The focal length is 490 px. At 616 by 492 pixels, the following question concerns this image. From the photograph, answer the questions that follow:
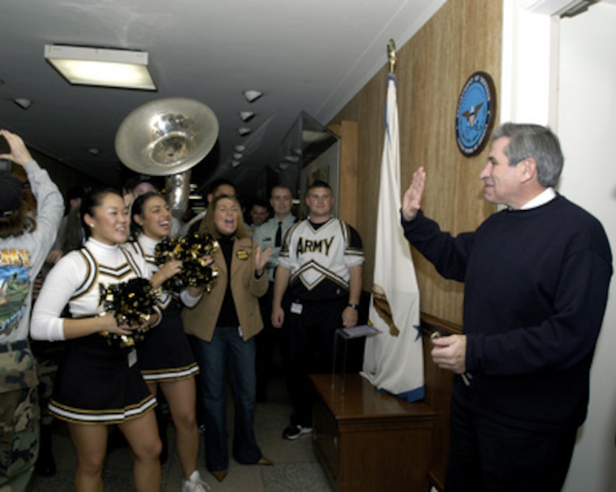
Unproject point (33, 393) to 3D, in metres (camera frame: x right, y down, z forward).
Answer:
(-1.11, 0.60, 1.99)

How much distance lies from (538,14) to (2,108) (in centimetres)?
579

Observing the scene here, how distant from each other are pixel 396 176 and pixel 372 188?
1087 mm

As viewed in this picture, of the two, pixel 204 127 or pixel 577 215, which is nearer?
pixel 577 215

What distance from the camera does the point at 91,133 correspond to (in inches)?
276

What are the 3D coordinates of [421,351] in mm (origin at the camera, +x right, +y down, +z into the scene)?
(649, 603, 2797)

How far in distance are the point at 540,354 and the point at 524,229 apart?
1.36 feet

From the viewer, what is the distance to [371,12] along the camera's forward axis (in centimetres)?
307

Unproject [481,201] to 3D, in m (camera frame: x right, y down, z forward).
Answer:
(0.85, -0.22, 2.39)

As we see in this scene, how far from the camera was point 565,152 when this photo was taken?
2.26 metres

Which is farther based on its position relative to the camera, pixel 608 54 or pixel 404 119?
pixel 404 119

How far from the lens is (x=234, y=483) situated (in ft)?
9.19

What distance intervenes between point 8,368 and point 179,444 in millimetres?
1004

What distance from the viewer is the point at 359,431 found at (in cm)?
255

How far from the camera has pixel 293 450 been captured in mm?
3250

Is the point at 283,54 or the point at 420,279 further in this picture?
the point at 283,54

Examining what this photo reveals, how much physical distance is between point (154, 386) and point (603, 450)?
7.02ft

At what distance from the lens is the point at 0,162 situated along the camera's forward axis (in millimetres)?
2326

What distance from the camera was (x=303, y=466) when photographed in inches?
119

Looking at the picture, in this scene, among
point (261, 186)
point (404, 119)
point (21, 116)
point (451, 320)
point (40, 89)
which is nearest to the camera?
point (451, 320)

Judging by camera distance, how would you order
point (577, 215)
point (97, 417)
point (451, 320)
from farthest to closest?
1. point (451, 320)
2. point (97, 417)
3. point (577, 215)

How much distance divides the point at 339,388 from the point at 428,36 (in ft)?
7.31

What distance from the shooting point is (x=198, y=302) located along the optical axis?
2807 mm
